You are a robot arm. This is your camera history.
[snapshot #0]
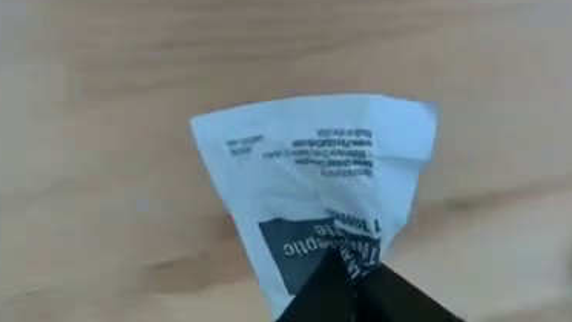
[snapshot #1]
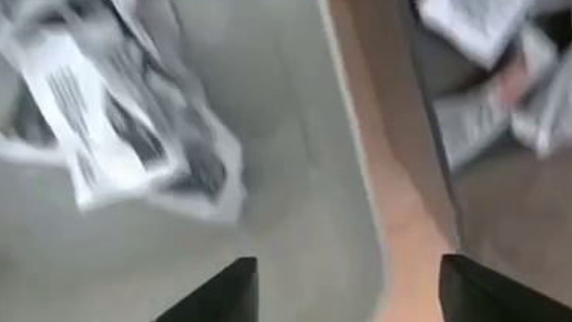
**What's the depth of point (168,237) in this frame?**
19.1 cm

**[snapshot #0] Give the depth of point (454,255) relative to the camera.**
13.9 cm

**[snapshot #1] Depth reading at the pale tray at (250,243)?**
19.6 cm

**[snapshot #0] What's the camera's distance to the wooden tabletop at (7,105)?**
11.0 cm

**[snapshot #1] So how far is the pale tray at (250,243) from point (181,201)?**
3.4 cm

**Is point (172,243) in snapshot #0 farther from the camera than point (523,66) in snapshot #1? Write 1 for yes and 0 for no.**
0

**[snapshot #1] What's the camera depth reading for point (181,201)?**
17.9 cm

